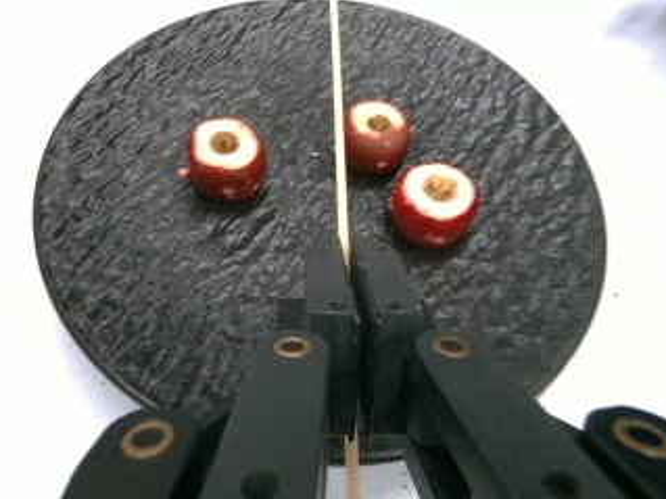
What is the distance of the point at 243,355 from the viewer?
5.42 inches

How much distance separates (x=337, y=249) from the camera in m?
0.099

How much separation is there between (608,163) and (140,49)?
219 millimetres

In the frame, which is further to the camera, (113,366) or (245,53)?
(245,53)

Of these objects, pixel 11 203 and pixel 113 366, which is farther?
pixel 11 203

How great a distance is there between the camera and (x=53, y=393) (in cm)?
13.9

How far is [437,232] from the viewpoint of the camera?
0.160 m

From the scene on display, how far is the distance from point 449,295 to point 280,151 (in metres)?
0.089

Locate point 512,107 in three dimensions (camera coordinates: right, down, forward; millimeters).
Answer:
(78, -62, 203)

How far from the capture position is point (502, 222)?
0.178 m

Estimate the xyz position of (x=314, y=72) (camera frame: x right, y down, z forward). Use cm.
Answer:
(-0.9, -8.3, 21.1)

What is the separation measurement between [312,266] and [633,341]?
0.144 m

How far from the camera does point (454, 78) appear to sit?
0.699 ft

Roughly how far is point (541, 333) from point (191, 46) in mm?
184

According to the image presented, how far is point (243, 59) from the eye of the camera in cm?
20.6

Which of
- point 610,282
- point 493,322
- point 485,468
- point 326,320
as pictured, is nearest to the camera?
point 485,468

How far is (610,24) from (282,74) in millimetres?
208

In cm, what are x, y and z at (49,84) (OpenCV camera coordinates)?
(-13.6, -7.9, 20.5)

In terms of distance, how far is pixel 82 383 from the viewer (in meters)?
0.142

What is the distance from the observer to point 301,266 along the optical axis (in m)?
0.163

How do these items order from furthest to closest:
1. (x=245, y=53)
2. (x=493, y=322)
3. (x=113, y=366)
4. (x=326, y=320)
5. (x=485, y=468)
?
(x=245, y=53) → (x=493, y=322) → (x=113, y=366) → (x=326, y=320) → (x=485, y=468)

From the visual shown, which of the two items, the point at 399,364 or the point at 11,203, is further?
the point at 11,203

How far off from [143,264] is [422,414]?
0.111m
